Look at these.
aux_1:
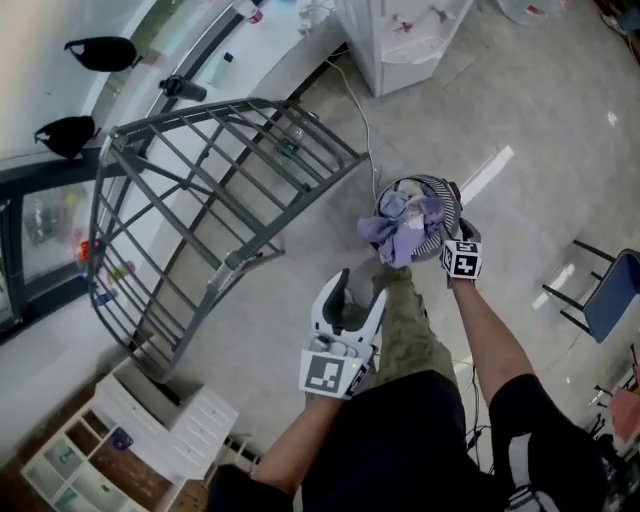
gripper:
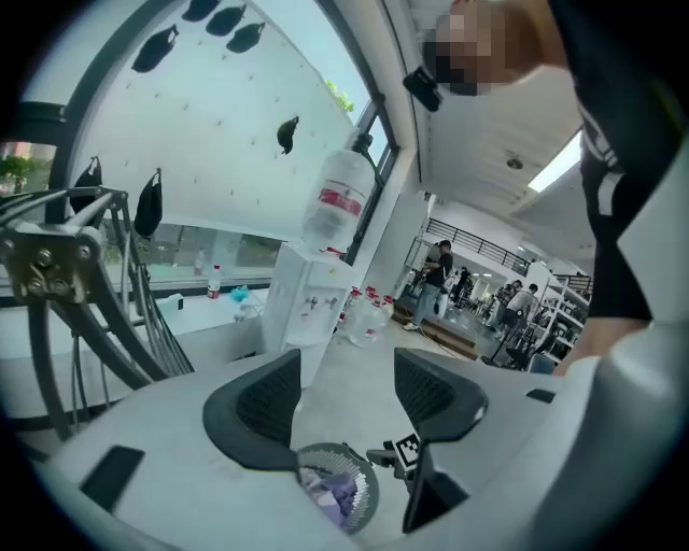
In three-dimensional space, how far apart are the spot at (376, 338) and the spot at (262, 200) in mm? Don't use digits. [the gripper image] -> one thousand eight hundred thirteen millimetres
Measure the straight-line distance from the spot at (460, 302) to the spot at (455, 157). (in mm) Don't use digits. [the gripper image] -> five thousand seventy-two millimetres
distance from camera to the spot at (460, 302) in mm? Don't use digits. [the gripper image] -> five thousand three hundred thirty-five millimetres
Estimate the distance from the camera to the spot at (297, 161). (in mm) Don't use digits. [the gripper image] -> one thousand five millimetres
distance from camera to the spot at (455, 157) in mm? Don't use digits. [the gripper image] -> two thousand four millimetres
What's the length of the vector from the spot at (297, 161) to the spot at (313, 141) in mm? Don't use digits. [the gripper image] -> two hundred twenty-one millimetres
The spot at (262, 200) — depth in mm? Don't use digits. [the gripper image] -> nine hundred thirty-six millimetres
